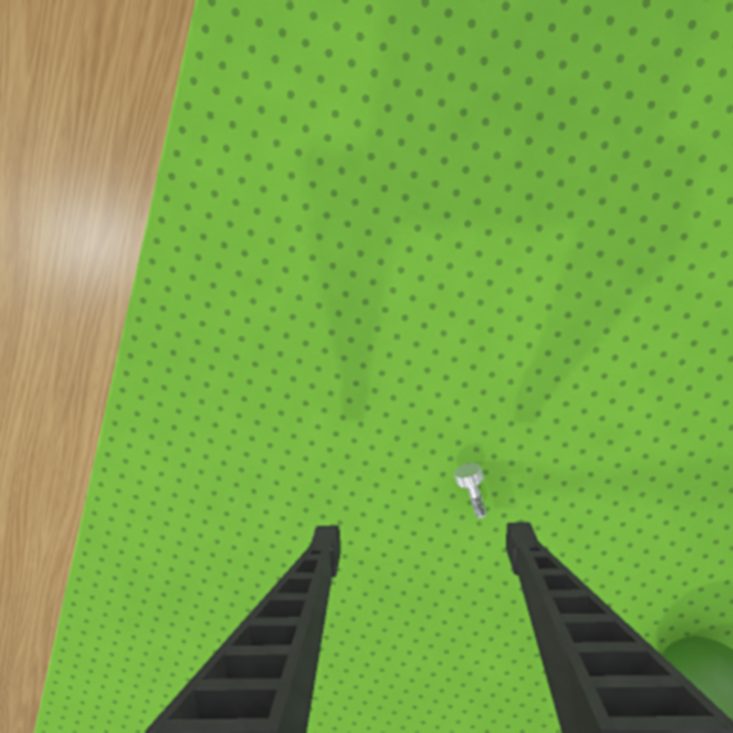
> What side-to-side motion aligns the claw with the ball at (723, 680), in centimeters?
right by 13.1cm
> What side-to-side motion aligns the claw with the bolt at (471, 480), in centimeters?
right by 2.2cm
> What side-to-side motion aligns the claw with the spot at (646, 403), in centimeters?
right by 9.6cm
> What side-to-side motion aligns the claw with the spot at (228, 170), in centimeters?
left by 7.5cm
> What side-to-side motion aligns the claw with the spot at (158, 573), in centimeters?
left by 13.2cm
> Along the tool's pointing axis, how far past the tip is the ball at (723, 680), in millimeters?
about 6mm
